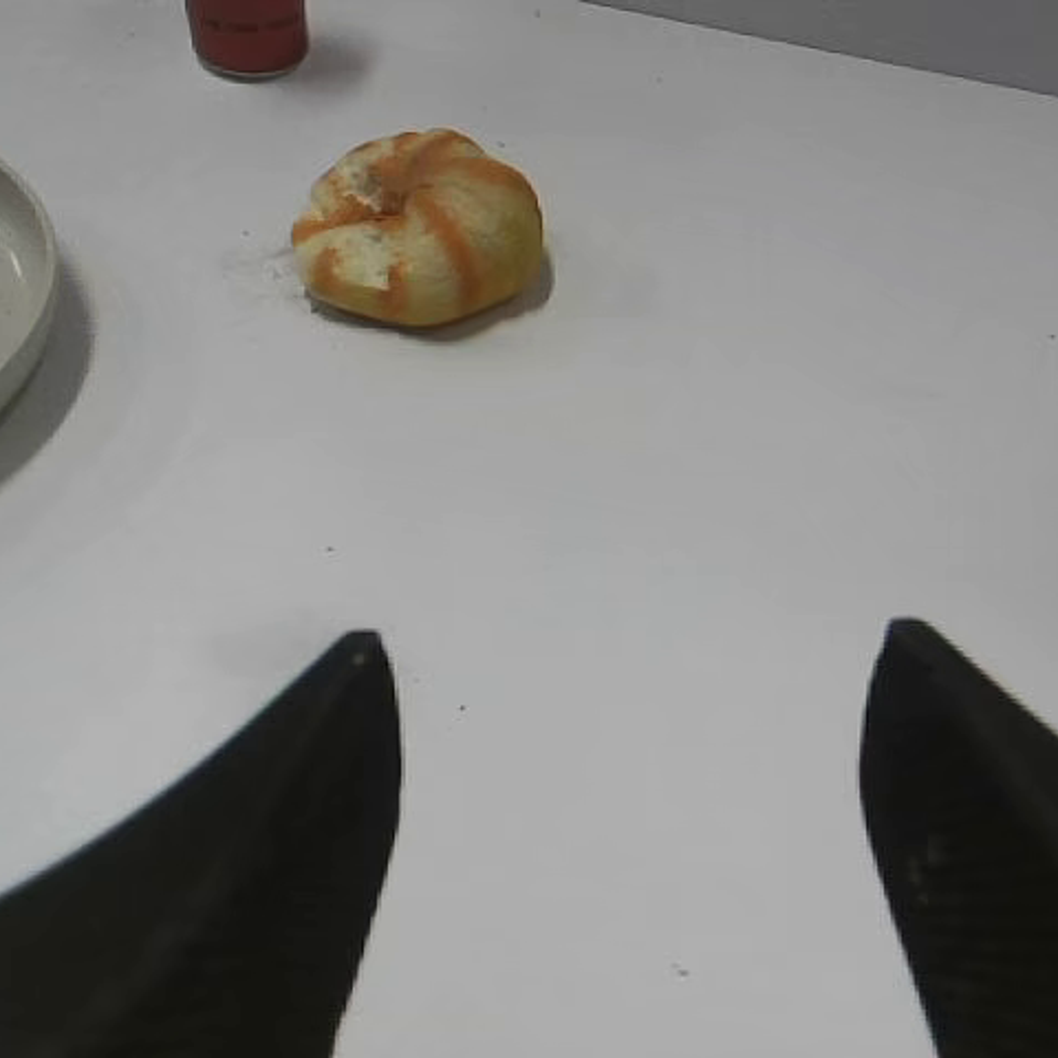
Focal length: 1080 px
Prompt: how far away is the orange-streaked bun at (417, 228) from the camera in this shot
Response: 42.2 cm

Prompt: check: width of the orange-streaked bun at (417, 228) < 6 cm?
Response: nope

